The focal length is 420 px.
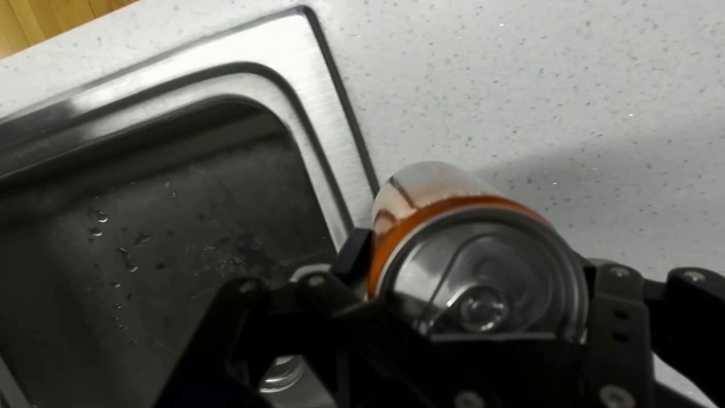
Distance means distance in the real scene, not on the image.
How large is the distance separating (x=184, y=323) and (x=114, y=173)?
0.197m

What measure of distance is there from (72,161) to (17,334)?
0.656ft

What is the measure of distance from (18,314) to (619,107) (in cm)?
58.3

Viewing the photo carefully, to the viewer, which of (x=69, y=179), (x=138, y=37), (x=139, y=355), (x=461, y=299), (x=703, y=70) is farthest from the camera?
(x=139, y=355)

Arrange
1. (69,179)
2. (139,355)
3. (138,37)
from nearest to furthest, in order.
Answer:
1. (138,37)
2. (69,179)
3. (139,355)

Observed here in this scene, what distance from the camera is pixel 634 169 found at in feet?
0.964

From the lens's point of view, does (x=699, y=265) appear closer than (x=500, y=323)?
No

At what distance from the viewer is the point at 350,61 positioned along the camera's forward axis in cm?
29.9

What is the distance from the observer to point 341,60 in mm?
299

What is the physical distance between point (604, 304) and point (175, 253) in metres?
0.473

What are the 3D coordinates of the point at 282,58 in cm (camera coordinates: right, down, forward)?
(-5.9, -10.4, 29.7)

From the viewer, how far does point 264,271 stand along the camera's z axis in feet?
1.563

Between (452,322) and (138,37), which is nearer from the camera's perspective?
(452,322)

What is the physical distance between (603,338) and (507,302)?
2.7 cm

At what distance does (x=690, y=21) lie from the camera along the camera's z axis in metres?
0.269

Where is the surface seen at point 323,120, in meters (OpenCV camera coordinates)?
(-0.031, -0.062, 0.304)

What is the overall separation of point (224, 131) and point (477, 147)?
0.862ft

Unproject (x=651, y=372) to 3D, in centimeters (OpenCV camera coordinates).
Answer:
(5.3, 3.1, 7.7)

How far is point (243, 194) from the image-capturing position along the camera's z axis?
453 millimetres

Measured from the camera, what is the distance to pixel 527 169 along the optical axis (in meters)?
0.303

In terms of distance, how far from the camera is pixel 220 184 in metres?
0.452

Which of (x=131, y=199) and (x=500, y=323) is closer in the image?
(x=500, y=323)

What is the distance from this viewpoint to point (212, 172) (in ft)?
1.473
